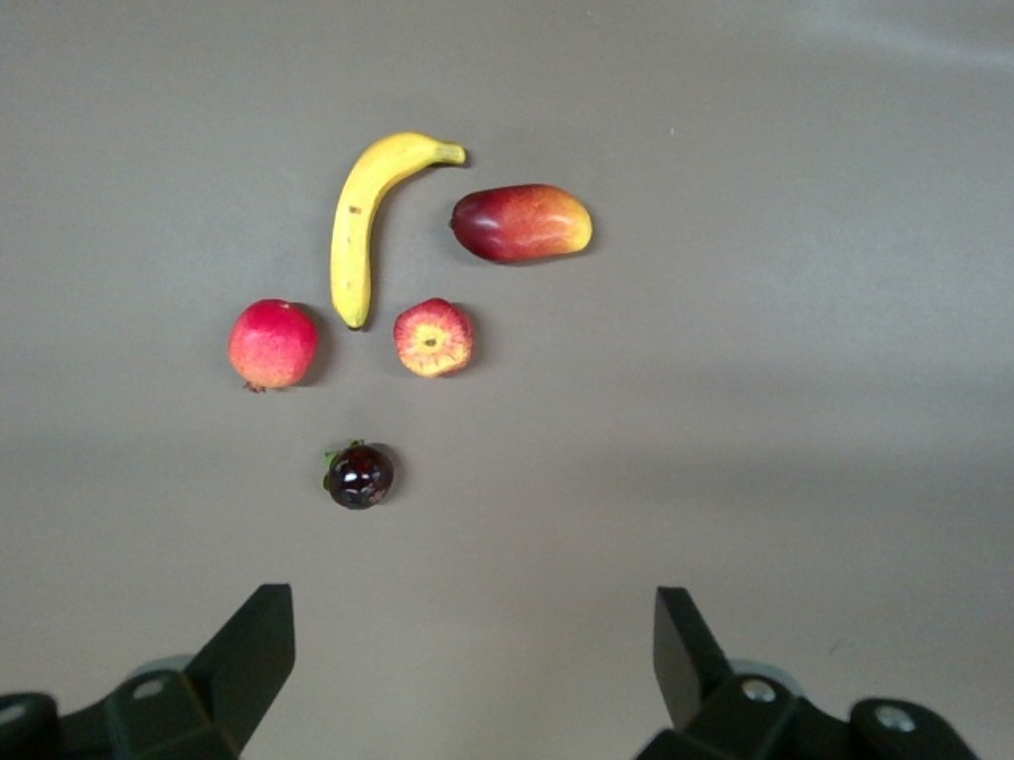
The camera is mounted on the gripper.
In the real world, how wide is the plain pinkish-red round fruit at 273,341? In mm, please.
about 70 mm
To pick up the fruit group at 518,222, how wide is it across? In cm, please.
about 6.4 cm
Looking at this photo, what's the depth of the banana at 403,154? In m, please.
about 0.539 m
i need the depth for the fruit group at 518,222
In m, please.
about 0.522 m
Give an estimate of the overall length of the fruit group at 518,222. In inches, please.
about 4.6 in
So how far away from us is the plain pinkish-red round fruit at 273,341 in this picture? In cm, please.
about 52.9 cm
